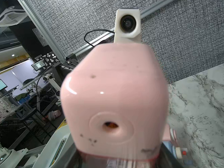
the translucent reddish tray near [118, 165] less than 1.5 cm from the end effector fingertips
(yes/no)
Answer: No.
